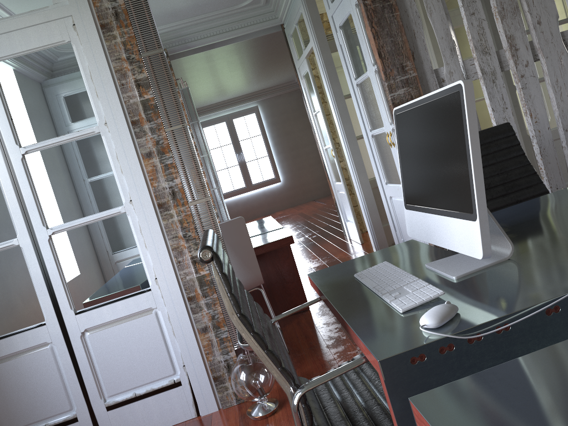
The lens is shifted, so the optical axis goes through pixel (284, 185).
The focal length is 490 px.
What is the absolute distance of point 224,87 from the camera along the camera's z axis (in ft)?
33.8

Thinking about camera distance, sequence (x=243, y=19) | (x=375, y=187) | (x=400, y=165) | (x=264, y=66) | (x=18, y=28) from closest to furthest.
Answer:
(x=400, y=165)
(x=18, y=28)
(x=375, y=187)
(x=243, y=19)
(x=264, y=66)

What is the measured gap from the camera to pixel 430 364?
38.1 inches

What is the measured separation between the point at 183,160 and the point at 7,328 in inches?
48.6

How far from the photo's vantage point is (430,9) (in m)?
2.63

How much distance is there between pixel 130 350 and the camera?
256cm

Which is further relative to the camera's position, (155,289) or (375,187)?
(375,187)

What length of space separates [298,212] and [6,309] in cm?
843

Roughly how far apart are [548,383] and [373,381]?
81 centimetres

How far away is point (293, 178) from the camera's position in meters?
12.4

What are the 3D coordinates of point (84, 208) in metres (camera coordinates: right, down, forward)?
(-1.03, 0.12, 2.53)

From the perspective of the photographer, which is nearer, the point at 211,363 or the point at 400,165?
the point at 400,165

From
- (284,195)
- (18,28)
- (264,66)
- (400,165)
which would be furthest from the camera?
(284,195)

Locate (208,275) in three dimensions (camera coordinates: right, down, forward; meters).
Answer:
(-0.40, 0.47, 2.57)

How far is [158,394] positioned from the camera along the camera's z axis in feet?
8.44

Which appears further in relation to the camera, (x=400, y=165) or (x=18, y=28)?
(x=18, y=28)

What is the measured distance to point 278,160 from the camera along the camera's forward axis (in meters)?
12.3

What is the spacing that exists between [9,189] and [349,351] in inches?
79.8

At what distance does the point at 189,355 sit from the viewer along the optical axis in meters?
2.58

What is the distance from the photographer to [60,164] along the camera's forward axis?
252 cm

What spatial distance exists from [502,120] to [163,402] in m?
2.37

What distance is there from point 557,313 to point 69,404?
2.43 m

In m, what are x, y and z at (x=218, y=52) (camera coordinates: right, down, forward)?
(-0.99, -1.99, 7.37)
